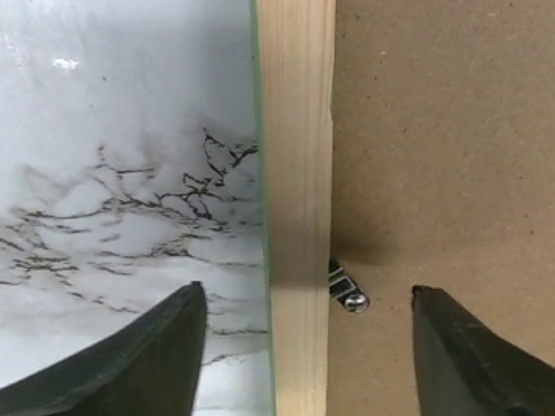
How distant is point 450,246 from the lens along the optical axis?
0.538 feet

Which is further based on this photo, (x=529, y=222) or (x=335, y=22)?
(x=529, y=222)

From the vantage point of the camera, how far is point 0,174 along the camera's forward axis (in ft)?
0.489

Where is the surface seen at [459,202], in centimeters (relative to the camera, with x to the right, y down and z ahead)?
(4.8, -0.1, 15.6)

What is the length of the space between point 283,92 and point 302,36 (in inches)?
0.50

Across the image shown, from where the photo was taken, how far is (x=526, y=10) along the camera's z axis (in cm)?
13.0

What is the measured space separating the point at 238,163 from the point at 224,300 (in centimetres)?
4.5

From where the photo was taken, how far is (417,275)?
16.9 centimetres

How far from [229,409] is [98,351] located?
0.110m

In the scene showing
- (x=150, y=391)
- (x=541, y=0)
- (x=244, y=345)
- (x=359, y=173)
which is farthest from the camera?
(x=244, y=345)

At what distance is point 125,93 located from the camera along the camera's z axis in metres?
0.141

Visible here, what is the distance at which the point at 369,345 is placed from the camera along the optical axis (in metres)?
0.183

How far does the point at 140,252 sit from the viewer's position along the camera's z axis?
0.165 meters

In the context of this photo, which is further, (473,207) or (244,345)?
(244,345)

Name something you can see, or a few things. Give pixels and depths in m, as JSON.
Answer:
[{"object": "wooden rail", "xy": [296, 78], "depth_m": 0.130}, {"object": "small metal clip", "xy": [345, 294], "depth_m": 0.170}]

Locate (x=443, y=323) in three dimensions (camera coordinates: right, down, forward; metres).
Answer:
(0.031, 0.022, 0.111)

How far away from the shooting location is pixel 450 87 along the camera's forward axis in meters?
0.139

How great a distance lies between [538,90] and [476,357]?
0.252 feet
